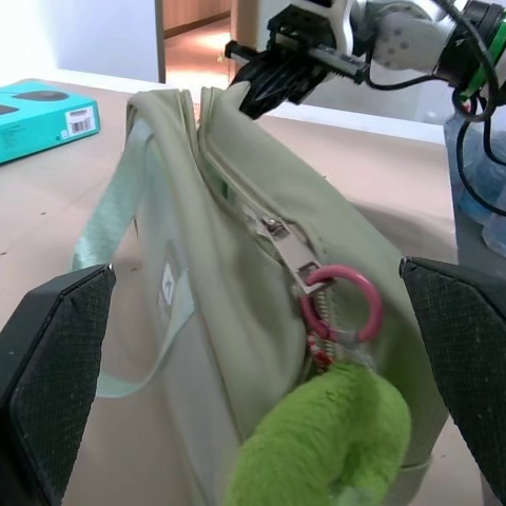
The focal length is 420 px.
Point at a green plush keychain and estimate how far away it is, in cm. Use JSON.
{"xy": [329, 448], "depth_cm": 9.1}
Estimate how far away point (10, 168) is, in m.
0.49
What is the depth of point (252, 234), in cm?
16.1
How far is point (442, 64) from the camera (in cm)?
32.1
